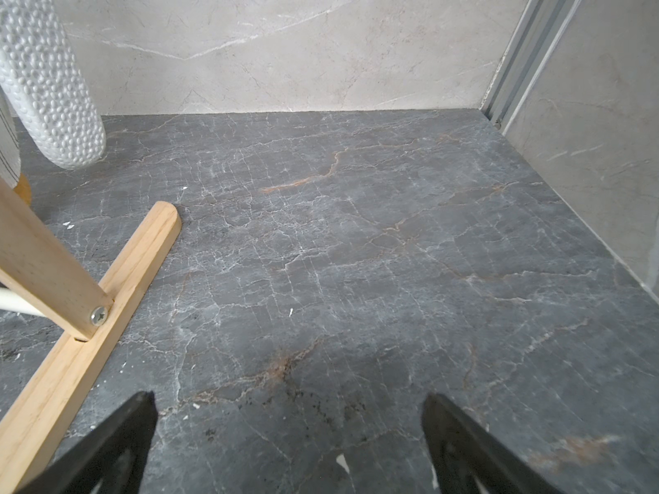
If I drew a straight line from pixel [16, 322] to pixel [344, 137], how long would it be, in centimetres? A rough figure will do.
~35 centimetres
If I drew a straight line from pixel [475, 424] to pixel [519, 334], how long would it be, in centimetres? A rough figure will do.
~15 centimetres
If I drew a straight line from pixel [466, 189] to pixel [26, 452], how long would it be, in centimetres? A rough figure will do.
~37 centimetres
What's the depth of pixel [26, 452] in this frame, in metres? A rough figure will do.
~0.12 metres
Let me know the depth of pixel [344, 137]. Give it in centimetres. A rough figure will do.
~35 centimetres
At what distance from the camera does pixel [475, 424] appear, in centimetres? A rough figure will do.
~8 centimetres
